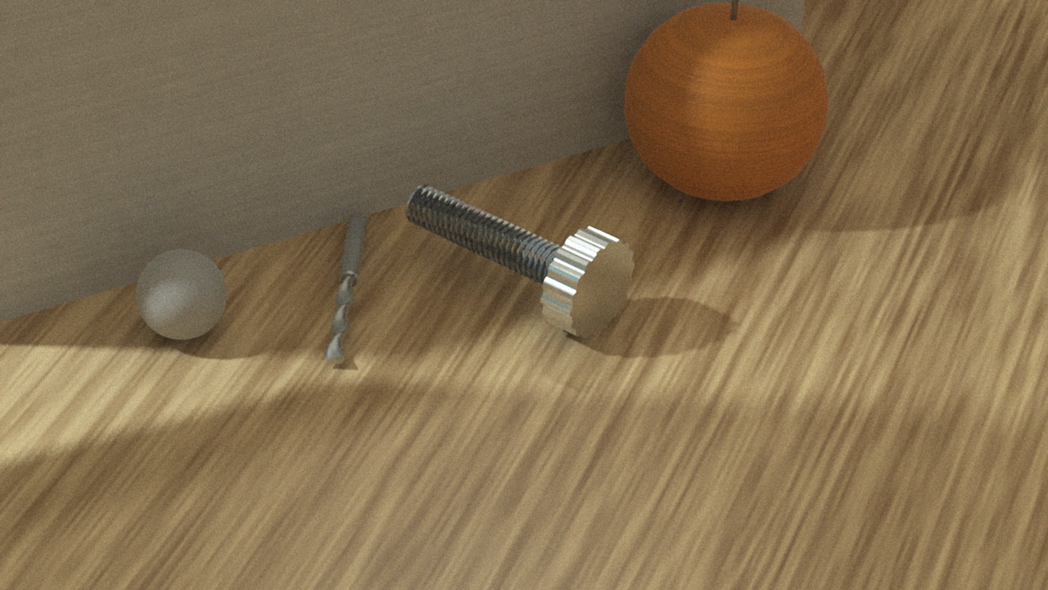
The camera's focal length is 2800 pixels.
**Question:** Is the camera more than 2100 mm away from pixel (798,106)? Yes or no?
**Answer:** No

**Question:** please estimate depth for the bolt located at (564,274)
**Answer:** About 990 mm

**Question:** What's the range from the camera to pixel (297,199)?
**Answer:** About 1052 mm

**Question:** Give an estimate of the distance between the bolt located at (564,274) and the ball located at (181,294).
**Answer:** About 135 mm

